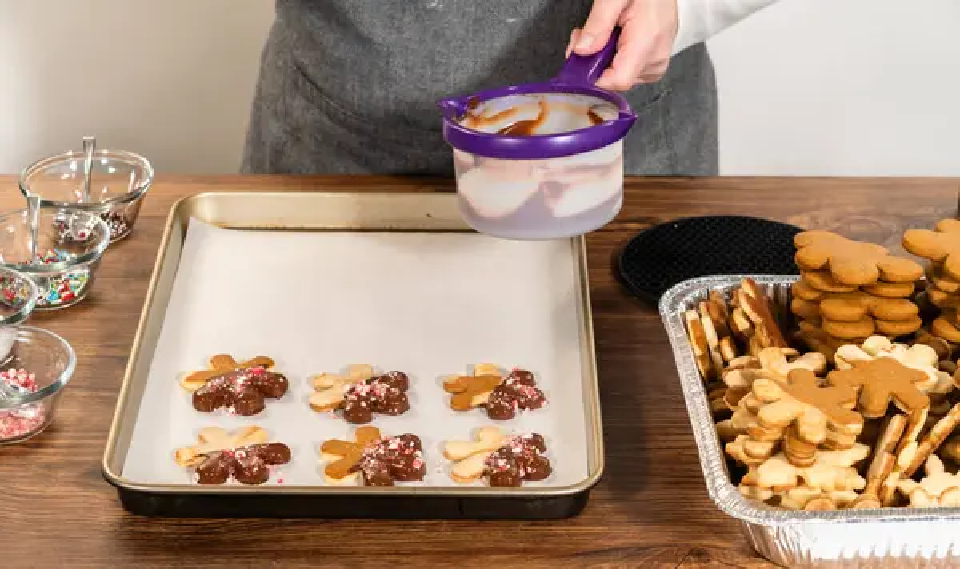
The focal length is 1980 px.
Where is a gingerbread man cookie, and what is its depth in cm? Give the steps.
Pixel: (812, 475)
Endpoints: (741, 481), (869, 453)
Span in pixels = √((869 − 741)² + (481 − 453)²) = 131 px
True span ≈ 8.0 cm
Distance from the camera = focal length × true span ÷ span in pixels = 1980 × 8.0 ÷ 131 = 120.9 cm
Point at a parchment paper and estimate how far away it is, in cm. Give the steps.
Pixel: (373, 328)
Endpoints: (156, 350), (575, 328)
Span in pixels = √((575 − 156)² + (350 − 328)²) = 420 px
True span ≈ 31.5 cm
Distance from the camera = focal length × true span ÷ span in pixels = 1980 × 31.5 ÷ 420 = 148.5 cm
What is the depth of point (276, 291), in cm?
151.5
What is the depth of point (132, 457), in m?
1.329
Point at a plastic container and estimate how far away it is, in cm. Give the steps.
Pixel: (541, 154)
Endpoints: (460, 205), (624, 99)
Span in pixels = √((624 − 460)² + (205 − 99)²) = 195 px
True span ≈ 13.8 cm
Distance from the camera = focal length × true span ÷ span in pixels = 1980 × 13.8 ÷ 195 = 140.1 cm
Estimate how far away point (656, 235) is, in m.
1.567
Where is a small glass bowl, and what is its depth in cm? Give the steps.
Pixel: (104, 186)
Endpoints: (21, 175), (146, 192)
Span in pixels = √((146 − 21)² + (192 − 175)²) = 126 px
True span ≈ 10.3 cm
Distance from the camera = focal length × true span ÷ span in pixels = 1980 × 10.3 ÷ 126 = 161.9 cm
